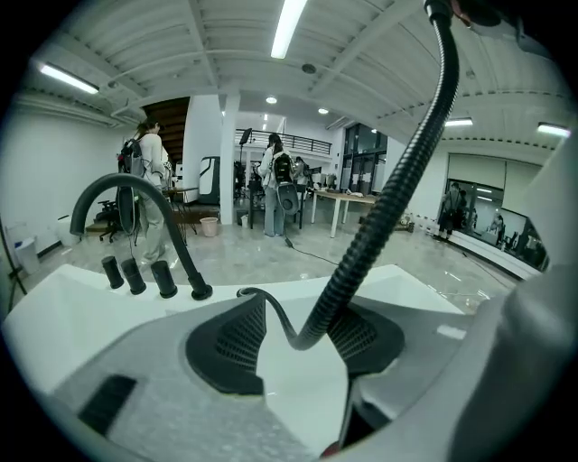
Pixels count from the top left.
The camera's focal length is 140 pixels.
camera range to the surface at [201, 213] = 234.1 cm
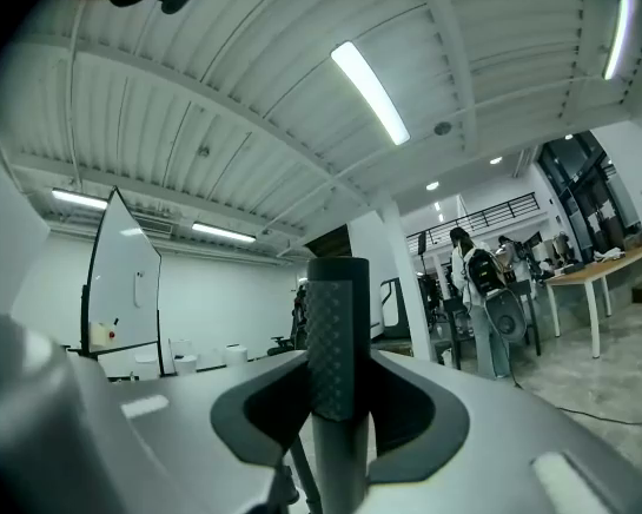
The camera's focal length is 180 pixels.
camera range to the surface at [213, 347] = 335.0 cm
